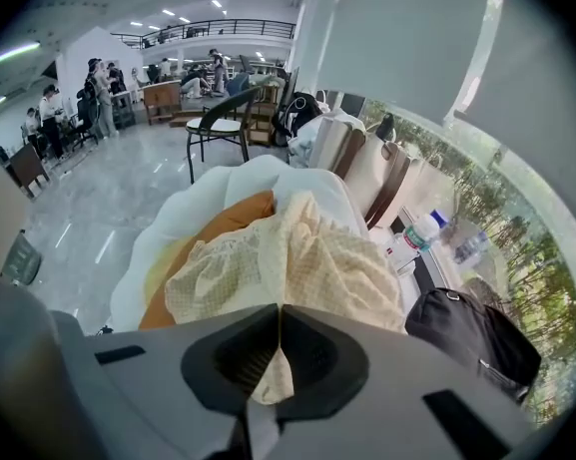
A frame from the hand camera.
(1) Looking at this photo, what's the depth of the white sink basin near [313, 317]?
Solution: This image doesn't seem to have a white sink basin in it.
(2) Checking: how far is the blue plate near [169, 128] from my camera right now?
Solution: I can't spot any blue plate.
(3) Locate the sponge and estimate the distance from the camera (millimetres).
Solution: No sponge in view, so I can't say.
